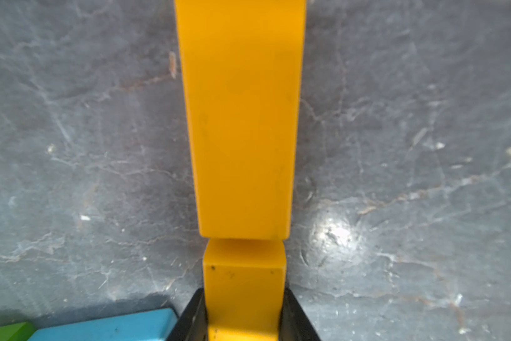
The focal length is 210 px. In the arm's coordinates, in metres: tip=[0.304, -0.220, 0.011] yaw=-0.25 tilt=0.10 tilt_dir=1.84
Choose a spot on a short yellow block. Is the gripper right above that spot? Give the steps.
Short yellow block: at (244, 293)
Where the gripper would land: (243, 300)
Offset right in the picture ≈ 0.001 m
Offset up in the picture ≈ 0.018 m
Picture right, in the arm's axes = (cos(yaw), sin(yaw)) = (cos(-0.25), sin(-0.25)) = (0.969, -0.247)
Picture up, in the arm's axes = (-sin(yaw), cos(yaw)) = (0.247, 0.969)
Move = offset right * picture right + offset up * picture up = 0.001 * (0.969, -0.247) + 0.018 * (0.247, 0.969) = (0.005, 0.017) m
Target = tip + move = (0.304, -0.220) + (0.005, 0.017) = (0.309, -0.203) m
Length of the move = sqrt(0.005^2 + 0.017^2) = 0.018 m
Lined up (within 0.02 m)? 0.018 < 0.02, so yes
